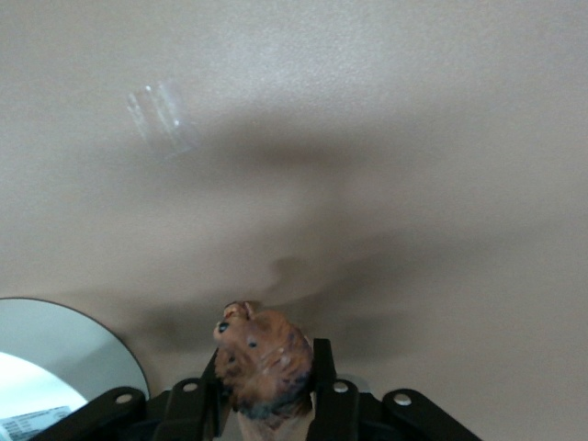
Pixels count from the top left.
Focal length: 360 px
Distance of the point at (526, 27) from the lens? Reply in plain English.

Looking through the camera, the point at (526, 27) is about 0.139 m away.

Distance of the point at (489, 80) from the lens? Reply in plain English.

Looking through the camera, the point at (489, 80) is about 0.145 m away.

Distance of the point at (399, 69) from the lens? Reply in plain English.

Looking through the camera, the point at (399, 69) is about 0.144 m away.

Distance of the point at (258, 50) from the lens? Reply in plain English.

Looking through the camera, the point at (258, 50) is about 0.141 m away.

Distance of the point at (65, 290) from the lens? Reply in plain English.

Looking through the camera, the point at (65, 290) is about 0.172 m away.

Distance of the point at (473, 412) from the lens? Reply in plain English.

Looking through the camera, the point at (473, 412) is about 0.196 m away.

